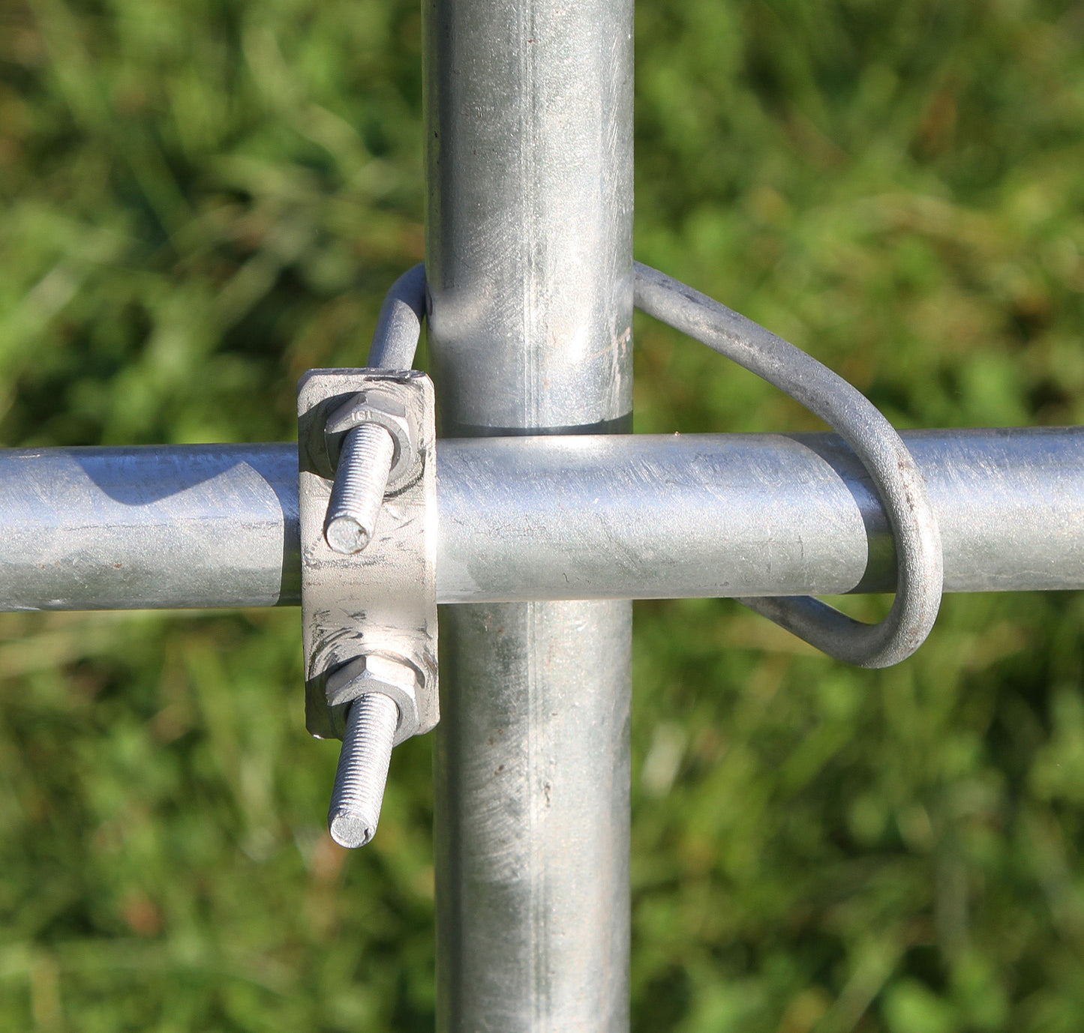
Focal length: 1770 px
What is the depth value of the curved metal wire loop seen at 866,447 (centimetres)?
39.6 centimetres.
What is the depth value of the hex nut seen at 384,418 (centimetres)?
36.7 centimetres.
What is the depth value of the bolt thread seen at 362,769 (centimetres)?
36.7 centimetres.
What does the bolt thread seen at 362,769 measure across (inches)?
0.4 inches.
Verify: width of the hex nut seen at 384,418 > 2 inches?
Nope.
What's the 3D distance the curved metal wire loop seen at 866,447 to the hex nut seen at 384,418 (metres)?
0.110 metres.
